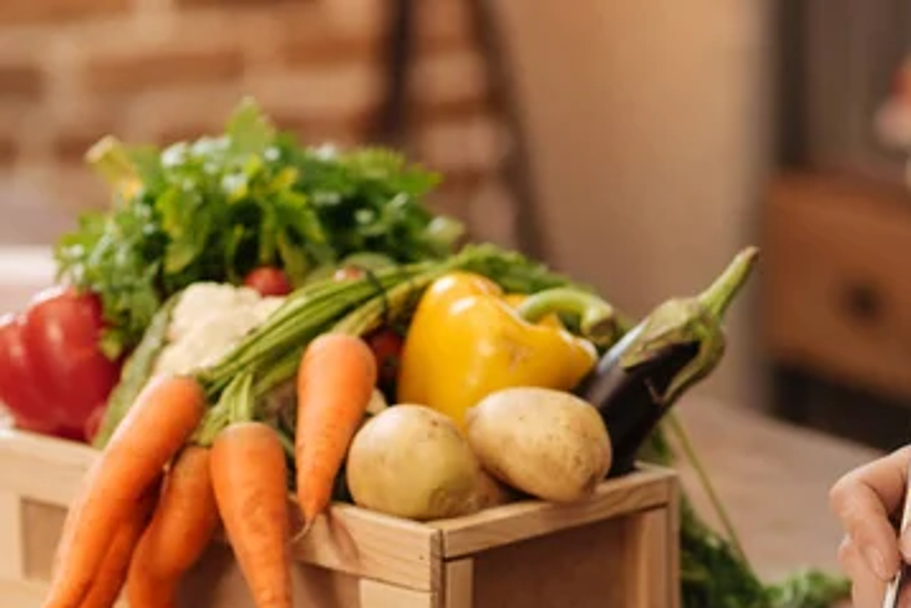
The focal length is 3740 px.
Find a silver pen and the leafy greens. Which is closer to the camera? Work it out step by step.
Silver pen: at (909, 510), depth ≈ 193.2 cm
Leafy greens: at (243, 217), depth ≈ 219.5 cm
Depths: 193.2 < 219.5
Closer to the camera: silver pen
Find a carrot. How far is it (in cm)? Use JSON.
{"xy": [120, 487], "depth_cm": 204.3}
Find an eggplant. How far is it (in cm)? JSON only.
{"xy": [662, 362], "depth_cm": 209.3}
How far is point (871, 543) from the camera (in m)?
1.930
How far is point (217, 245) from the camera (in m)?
2.188
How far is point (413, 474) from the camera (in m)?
1.983
